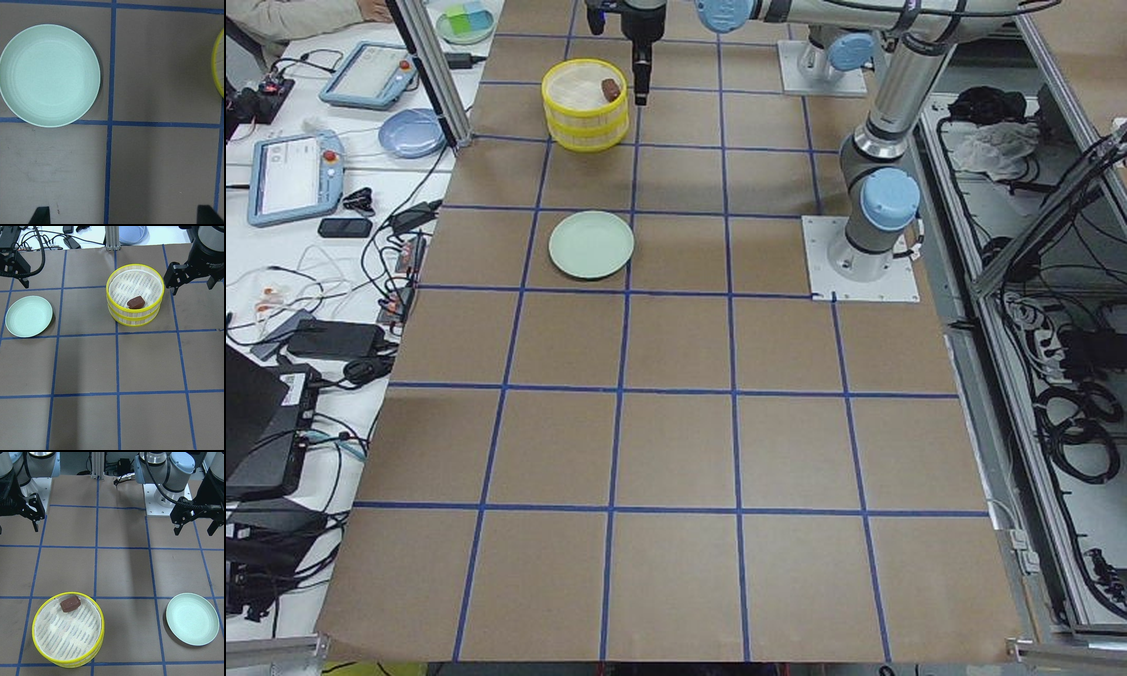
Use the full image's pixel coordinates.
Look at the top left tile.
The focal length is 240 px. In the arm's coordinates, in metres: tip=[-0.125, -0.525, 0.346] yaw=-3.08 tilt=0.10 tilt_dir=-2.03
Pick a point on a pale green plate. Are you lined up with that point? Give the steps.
Pale green plate: at (48, 75)
Where the gripper would land: (102, 148)
Offset right in the picture ≈ -0.108 m
Offset up in the picture ≈ 0.152 m
Picture right, in the arm's axes = (cos(yaw), sin(yaw)) = (cos(-3.08), sin(-3.08)) = (-0.998, -0.062)
Picture up, in the arm's axes = (-sin(yaw), cos(yaw)) = (0.062, -0.998)
Move = offset right × picture right + offset up × picture up = -0.108 × (-0.998, -0.062) + 0.152 × (0.062, -0.998) = (0.117, -0.145) m
New position = tip + move = (-0.125, -0.525) + (0.117, -0.145) = (-0.008, -0.670) m
Length of the move = √(0.117² + (-0.145)²) = 0.186 m
Lined up (within 0.02 m)? 0.186 ≥ 0.02, so no
